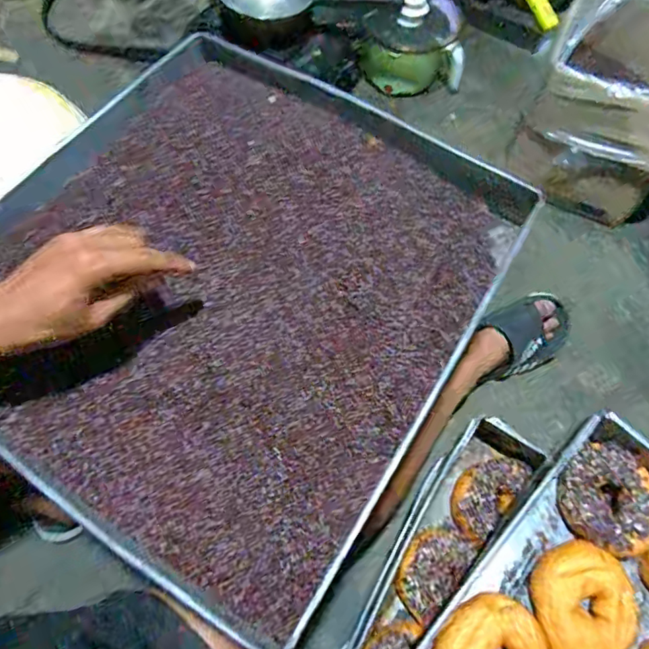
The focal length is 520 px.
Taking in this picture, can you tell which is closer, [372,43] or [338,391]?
[338,391]

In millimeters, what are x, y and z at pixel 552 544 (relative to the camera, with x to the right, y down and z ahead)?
(228, 219, 537)

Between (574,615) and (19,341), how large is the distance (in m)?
0.537

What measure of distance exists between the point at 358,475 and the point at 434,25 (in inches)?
42.03

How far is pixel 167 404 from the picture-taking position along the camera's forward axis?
46.7cm

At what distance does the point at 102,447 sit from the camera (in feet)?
1.476

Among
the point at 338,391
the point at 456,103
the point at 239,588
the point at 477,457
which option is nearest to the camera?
the point at 239,588

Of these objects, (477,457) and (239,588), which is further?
(477,457)

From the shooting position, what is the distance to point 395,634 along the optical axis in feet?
1.806

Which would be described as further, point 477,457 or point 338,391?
point 477,457

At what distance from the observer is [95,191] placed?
0.533 metres

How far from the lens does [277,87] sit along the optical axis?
590 mm

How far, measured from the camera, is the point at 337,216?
53.0 centimetres

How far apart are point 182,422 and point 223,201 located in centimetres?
22.9

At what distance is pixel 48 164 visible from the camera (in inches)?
20.39

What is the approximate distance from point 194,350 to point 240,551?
6.90 inches

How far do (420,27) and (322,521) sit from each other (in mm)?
1093

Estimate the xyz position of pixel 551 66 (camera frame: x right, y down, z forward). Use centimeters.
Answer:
(37.6, -42.9, 82.9)

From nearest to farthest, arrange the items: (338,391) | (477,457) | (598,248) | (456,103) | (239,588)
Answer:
(239,588) → (338,391) → (477,457) → (598,248) → (456,103)

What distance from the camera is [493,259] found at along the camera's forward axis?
1.848 feet

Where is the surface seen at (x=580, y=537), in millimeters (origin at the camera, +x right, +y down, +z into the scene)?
(250, 206, 523)

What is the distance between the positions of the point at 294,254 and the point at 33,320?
0.238 metres

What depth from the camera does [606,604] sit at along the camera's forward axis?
0.506 m
